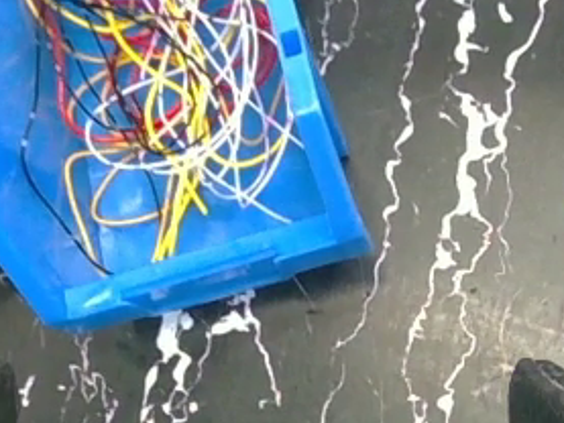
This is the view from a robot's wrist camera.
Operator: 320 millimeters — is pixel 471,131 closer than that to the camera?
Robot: no
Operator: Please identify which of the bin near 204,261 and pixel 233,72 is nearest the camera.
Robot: the bin near 204,261
